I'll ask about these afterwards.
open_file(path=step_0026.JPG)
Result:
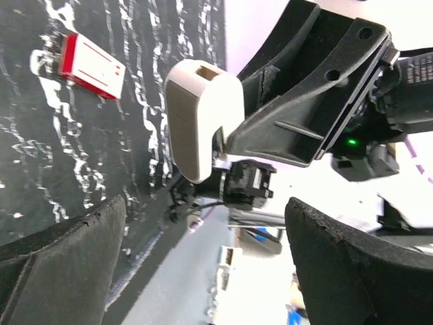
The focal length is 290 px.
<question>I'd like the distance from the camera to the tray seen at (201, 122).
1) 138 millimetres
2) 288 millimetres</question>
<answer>1</answer>
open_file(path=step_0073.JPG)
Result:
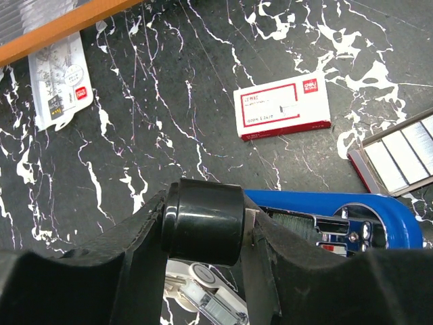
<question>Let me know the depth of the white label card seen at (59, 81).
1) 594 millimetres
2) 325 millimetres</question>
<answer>2</answer>
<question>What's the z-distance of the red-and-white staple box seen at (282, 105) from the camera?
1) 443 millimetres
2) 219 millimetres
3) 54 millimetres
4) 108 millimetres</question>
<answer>2</answer>
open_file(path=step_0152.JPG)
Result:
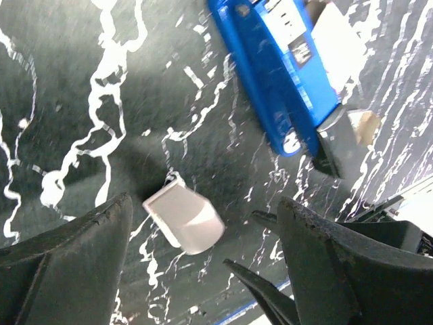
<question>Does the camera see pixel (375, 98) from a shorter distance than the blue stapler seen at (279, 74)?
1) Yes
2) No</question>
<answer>2</answer>
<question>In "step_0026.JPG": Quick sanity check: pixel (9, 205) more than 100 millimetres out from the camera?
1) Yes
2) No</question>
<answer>1</answer>
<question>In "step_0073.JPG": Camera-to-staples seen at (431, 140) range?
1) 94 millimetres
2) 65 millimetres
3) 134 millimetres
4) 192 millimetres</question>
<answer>4</answer>
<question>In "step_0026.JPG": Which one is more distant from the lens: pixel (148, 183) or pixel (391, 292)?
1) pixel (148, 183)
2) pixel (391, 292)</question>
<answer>1</answer>
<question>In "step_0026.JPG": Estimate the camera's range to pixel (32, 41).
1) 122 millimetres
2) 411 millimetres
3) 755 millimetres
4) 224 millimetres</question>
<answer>4</answer>
